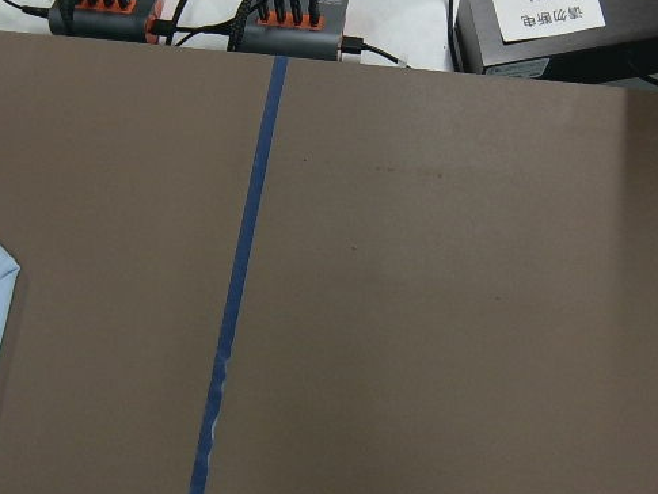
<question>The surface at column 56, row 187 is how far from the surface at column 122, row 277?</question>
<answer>About 8.6 centimeters.</answer>
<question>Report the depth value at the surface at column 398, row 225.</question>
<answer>Close to 42.8 centimeters.</answer>
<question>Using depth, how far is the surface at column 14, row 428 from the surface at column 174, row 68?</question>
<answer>approx 27.5 centimeters</answer>
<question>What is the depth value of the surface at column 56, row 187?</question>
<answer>I'd say 45.7 centimeters.</answer>
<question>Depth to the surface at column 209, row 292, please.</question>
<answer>About 42.9 centimeters from the camera.</answer>
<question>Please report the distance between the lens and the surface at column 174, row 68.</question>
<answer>46.9 centimeters.</answer>
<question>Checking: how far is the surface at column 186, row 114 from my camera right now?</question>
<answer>Approximately 46.0 centimeters.</answer>
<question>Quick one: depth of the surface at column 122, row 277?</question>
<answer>Around 43.7 centimeters.</answer>
